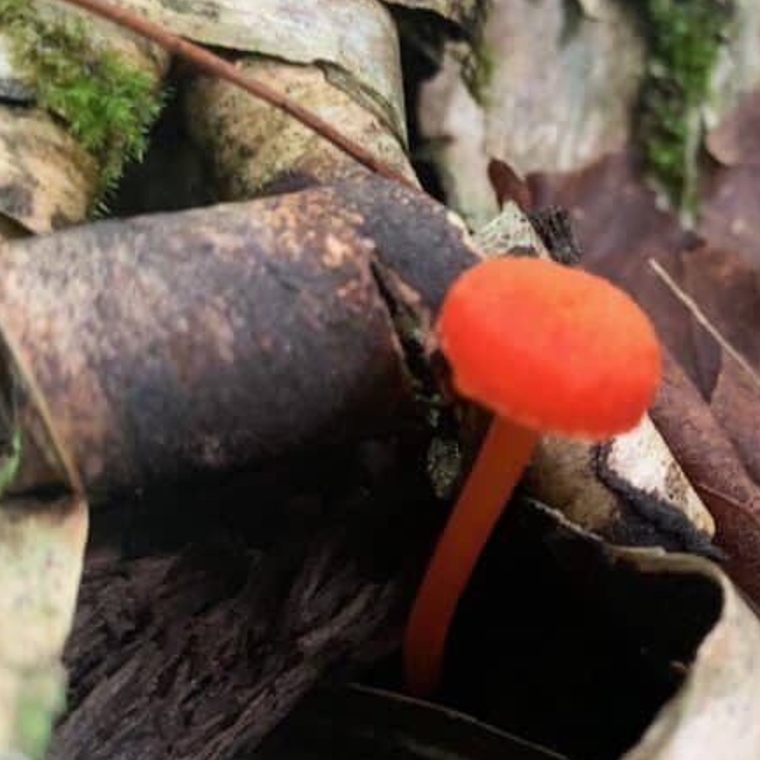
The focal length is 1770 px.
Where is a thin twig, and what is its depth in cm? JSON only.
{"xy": [132, 20], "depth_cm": 14.6}
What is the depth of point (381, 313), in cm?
14.6
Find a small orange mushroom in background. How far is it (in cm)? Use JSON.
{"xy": [527, 392], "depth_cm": 13.4}
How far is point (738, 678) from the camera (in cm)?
13.4
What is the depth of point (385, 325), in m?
0.146
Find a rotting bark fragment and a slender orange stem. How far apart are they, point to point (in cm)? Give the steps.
Rotting bark fragment: pixel (164, 348), depth: about 13.7 cm
Slender orange stem: pixel (462, 548), depth: about 15.2 cm
Difference in the image plane: about 2.8 cm
Depth difference = 15.2 - 13.7 = 1.5 cm
Total distance = sqrt(difference in the image plane^2 + depth difference^2) = sqrt(2.8^2 + 1.5^2) = 3.2 cm
